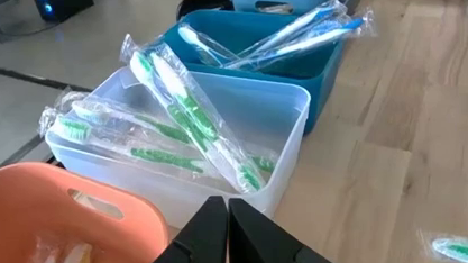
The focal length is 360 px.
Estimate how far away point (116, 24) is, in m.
3.190
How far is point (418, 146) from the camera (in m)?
0.314
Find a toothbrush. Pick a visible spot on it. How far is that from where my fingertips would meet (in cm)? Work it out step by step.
Where the fingertips would meet: at (225, 220), depth ≈ 11.0 cm
Toothbrush: at (71, 129), depth ≈ 28.8 cm
Ahead = object depth - fingertip depth = 28.8 - 11.0 = 17.8 cm
Right of the fingertips ≈ -10.6 cm
Down from the fingertips ≈ -4.0 cm
Distance = sqrt(ahead^2 + right^2 + down^2) = sqrt(17.8^2 + (-10.6)^2 + (-4.0)^2) = 21.1 cm
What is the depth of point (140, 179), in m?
0.263
